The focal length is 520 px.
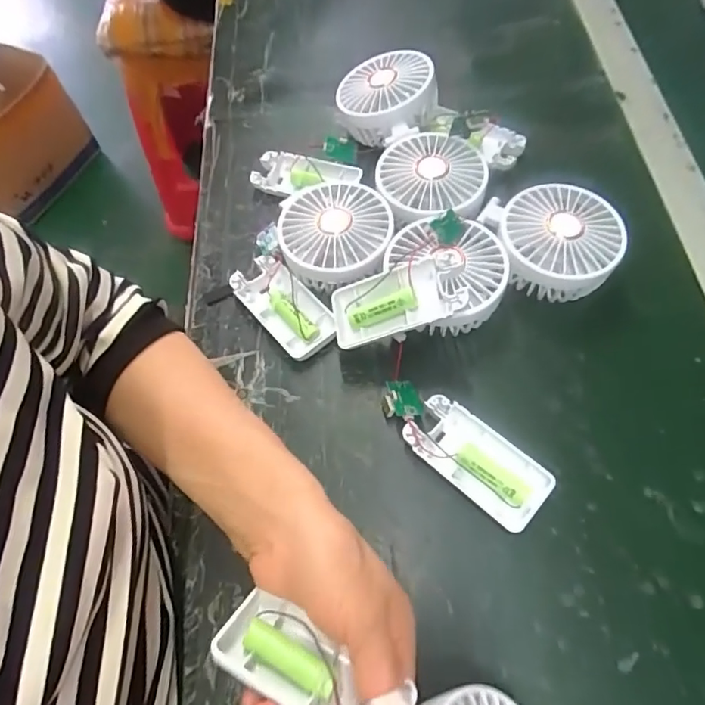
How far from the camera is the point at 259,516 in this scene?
26.8 cm

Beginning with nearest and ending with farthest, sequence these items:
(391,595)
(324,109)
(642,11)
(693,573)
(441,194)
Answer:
(391,595), (693,573), (441,194), (324,109), (642,11)

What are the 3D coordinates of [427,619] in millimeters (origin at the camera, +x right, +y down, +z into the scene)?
(45, 159, 309)

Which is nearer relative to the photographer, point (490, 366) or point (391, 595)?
point (391, 595)

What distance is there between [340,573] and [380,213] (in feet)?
0.853

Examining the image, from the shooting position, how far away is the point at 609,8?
1.851 ft

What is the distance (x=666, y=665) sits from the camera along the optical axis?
11.39 inches

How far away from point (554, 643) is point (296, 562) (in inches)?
6.53

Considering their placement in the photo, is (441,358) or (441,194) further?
(441,194)

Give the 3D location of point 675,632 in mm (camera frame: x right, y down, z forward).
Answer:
(184, 159, 296)

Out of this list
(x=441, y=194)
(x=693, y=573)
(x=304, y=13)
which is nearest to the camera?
(x=693, y=573)

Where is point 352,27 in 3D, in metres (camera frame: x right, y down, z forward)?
(0.000, -0.382, 0.610)

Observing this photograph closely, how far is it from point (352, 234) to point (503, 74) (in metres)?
0.276

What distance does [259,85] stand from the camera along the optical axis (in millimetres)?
532

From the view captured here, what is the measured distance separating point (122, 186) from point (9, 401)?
158.5 cm

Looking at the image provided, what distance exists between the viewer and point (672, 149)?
18.31 inches

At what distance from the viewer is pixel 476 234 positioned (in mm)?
377

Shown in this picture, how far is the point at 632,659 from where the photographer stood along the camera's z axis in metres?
0.290

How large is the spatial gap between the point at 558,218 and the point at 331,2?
0.458 meters

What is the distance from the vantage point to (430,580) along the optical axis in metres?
0.317

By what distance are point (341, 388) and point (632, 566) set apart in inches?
8.38

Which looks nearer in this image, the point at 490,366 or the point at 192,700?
the point at 192,700

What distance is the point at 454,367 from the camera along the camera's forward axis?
37.2 cm
